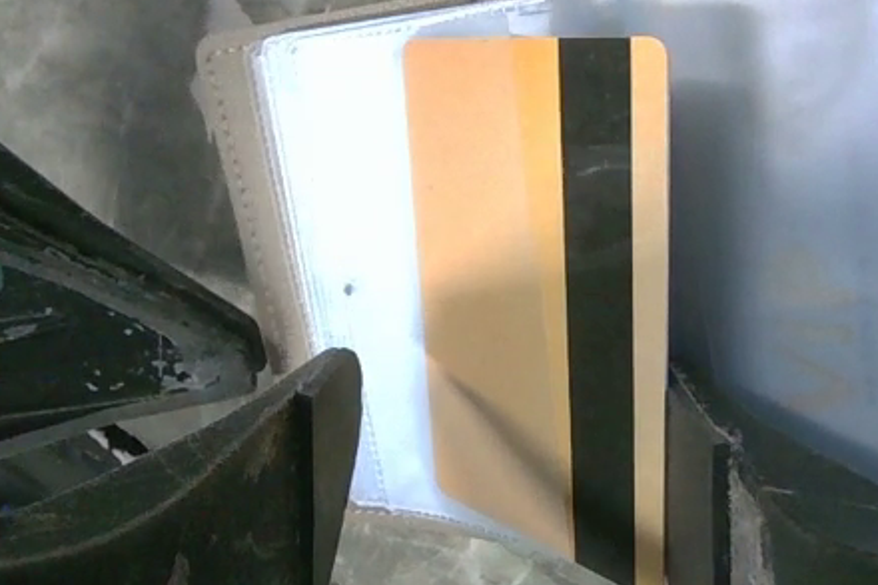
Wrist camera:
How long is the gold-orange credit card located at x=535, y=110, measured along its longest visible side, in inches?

3.3 inches.

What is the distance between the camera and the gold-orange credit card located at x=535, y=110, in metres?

0.127 metres.

